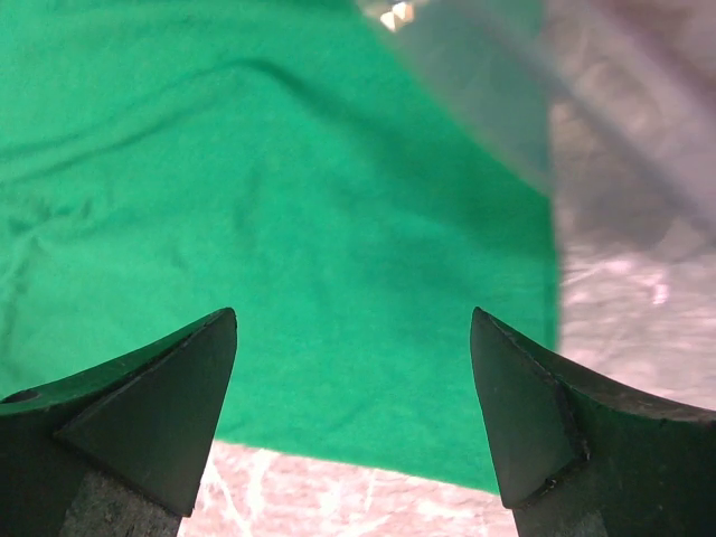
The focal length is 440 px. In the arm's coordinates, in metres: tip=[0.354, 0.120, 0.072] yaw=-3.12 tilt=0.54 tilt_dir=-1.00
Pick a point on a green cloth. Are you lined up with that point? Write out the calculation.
Green cloth: at (207, 156)
Spot straight below the gripper: (395, 256)
Gap right in the picture ≈ -0.091 m
Gap up in the picture ≈ 0.041 m
Picture right, in the arm's axes = (cos(yaw), sin(yaw)) = (cos(-3.12), sin(-3.12)) = (-1.000, -0.022)
Picture up, in the arm's axes = (-sin(yaw), cos(yaw)) = (0.022, -1.000)
Move = gap right * picture right + gap up * picture up = -0.091 * (-1.000, -0.022) + 0.041 * (0.022, -1.000) = (0.092, -0.039) m
Target = tip + move = (0.354, 0.120) + (0.092, -0.039) = (0.446, 0.081) m
Distance to move = sqrt(0.092^2 + (-0.039)^2) = 0.100 m
Lined up (within 0.02 m)? 0.100 >= 0.02, so no
